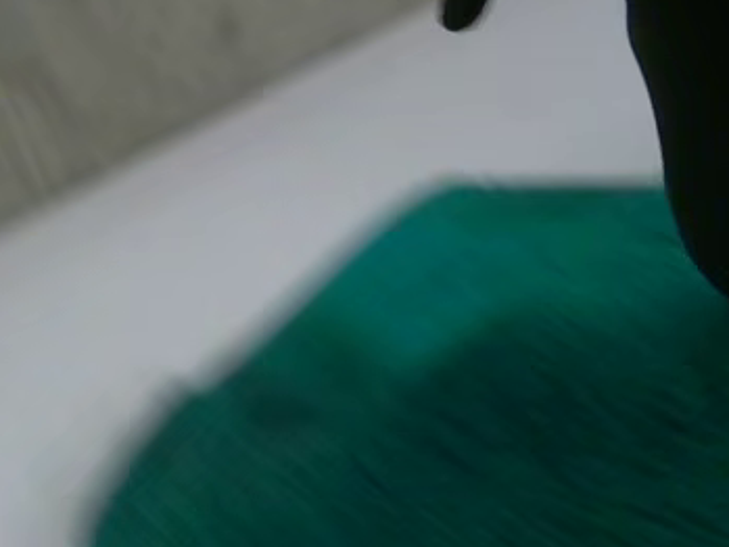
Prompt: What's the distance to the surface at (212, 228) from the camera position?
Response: 50.7cm, roughly.

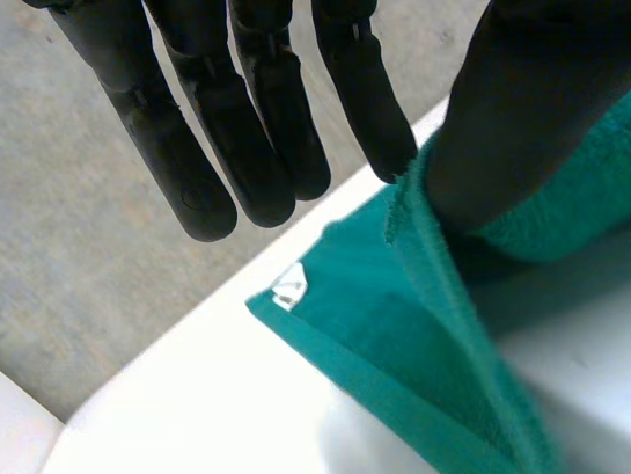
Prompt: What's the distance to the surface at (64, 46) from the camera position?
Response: 57.0cm, roughly.

